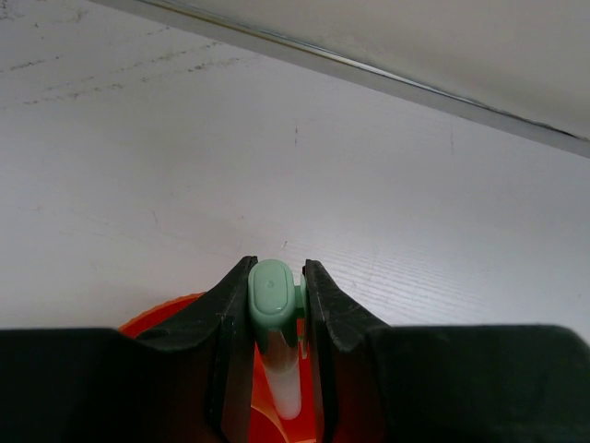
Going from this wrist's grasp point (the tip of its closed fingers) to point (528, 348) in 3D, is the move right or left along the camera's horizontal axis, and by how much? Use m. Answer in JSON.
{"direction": "right", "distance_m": 0.028}

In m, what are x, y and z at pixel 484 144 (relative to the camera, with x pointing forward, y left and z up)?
(0.341, -0.178, 0.078)

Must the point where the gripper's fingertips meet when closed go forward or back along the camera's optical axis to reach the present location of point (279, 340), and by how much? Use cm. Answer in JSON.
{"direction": "back", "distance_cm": 3.5}

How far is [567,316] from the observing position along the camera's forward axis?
0.320 meters

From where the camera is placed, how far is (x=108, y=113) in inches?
10.88

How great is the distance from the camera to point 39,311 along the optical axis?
24.0 cm

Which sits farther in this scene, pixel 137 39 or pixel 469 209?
pixel 469 209

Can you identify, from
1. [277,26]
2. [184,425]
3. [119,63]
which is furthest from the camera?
[277,26]

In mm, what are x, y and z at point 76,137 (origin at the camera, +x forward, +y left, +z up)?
(268, 166, 67)

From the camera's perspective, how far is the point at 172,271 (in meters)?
0.262

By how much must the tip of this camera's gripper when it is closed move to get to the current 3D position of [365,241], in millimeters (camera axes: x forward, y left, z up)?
(147, -62, 4)

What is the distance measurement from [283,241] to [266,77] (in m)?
0.143

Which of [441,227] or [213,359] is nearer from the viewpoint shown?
[213,359]

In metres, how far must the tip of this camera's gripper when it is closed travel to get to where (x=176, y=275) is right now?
0.141

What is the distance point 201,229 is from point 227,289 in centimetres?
17.5

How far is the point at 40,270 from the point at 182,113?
153mm

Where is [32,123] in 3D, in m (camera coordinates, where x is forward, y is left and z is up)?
(0.264, 0.196, 0.076)

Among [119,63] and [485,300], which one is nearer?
[119,63]

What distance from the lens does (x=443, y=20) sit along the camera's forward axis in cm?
28.7

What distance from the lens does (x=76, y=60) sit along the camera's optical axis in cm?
28.0

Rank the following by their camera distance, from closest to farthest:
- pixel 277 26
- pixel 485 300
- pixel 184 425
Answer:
1. pixel 184 425
2. pixel 485 300
3. pixel 277 26

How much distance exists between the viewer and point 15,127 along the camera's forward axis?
0.855ft

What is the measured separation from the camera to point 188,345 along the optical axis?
0.199ft

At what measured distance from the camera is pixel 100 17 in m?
0.292

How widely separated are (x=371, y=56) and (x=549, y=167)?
20.5 cm

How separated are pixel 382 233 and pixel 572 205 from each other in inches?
8.06

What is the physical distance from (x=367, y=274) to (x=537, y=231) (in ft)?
0.578
